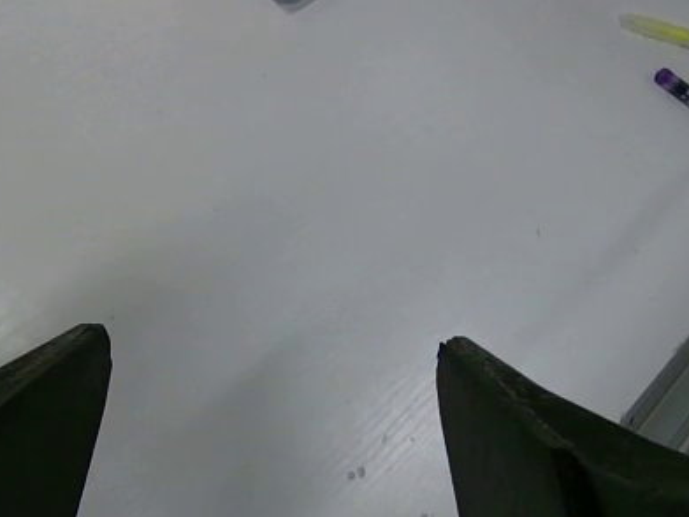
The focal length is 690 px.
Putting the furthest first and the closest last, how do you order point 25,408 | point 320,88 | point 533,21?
point 533,21 > point 320,88 > point 25,408

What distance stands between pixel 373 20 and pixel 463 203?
104 mm

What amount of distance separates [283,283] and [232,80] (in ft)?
0.313

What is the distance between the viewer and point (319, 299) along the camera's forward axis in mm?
312

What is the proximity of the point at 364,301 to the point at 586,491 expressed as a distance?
0.817ft

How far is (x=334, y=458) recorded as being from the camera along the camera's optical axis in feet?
0.987

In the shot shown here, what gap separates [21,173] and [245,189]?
0.093 meters

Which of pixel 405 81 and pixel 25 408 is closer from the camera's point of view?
pixel 25 408

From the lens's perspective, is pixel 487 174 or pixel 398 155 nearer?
pixel 398 155

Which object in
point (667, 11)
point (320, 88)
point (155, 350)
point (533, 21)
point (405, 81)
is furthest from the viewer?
point (667, 11)

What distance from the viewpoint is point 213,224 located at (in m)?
0.295

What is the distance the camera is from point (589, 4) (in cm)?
43.4

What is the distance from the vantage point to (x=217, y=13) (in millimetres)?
315

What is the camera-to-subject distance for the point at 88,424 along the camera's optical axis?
13.5 centimetres

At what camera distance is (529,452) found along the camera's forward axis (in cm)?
9.1

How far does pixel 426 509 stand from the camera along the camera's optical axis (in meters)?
0.317

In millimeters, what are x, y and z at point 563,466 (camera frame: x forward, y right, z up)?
(80, 25, -24)

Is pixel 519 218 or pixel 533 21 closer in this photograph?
pixel 519 218

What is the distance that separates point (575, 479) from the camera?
0.077 metres

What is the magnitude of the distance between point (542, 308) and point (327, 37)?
0.178 meters

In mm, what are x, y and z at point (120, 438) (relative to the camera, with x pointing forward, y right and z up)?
(261, -87, -70)

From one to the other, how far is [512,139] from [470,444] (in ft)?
0.943

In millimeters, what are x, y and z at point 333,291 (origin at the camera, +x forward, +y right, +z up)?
(316, -6, -15)
